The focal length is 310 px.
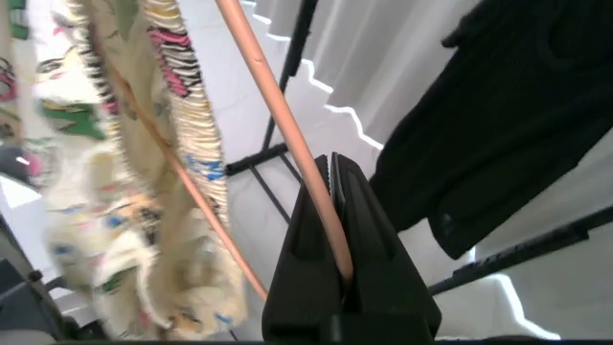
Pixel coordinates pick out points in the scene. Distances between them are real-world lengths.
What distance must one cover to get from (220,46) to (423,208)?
4.483ft

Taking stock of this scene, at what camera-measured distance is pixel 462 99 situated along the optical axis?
1.838 feet

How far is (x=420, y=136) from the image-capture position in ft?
2.18

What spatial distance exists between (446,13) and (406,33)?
0.18 meters

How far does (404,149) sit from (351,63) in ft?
3.14

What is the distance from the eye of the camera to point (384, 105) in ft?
4.96

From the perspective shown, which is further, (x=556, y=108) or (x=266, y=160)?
(x=266, y=160)

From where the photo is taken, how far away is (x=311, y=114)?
147.2 cm

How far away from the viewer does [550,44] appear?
1.293 feet

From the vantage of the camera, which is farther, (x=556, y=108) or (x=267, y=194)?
(x=267, y=194)

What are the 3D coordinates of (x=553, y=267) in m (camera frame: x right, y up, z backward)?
(0.964, -0.373, -1.174)

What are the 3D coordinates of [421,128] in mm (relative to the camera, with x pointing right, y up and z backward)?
(260, 94, -680)

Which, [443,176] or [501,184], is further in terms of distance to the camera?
[443,176]

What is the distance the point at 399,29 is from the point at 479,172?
1054 millimetres

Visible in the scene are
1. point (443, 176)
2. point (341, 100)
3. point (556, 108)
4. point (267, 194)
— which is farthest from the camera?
point (341, 100)

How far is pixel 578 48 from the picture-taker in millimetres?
348

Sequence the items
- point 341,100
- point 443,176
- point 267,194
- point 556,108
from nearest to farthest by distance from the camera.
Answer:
point 556,108 < point 443,176 < point 267,194 < point 341,100

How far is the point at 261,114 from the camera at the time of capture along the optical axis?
138.9 cm

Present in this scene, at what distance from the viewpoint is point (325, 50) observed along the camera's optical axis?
5.455 ft

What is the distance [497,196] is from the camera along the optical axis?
37.4 cm

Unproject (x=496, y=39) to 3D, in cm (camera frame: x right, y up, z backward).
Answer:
(32.7, 22.3, -51.8)

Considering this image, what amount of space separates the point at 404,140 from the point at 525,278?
3.339 feet

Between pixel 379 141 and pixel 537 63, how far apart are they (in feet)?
3.57
